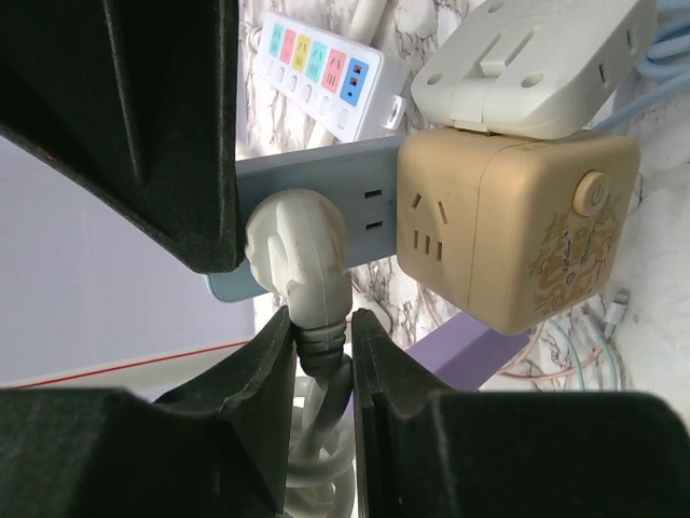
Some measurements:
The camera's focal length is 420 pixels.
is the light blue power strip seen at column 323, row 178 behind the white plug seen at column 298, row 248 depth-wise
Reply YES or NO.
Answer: YES
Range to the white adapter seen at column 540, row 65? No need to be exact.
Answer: about 0.12 m
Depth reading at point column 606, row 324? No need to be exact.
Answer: about 0.28 m
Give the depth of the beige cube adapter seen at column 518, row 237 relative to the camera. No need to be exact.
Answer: about 0.12 m
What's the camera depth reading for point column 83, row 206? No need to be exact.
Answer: about 0.57 m
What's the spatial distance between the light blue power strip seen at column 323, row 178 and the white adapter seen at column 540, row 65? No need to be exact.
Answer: about 0.07 m
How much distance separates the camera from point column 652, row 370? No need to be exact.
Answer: about 0.26 m
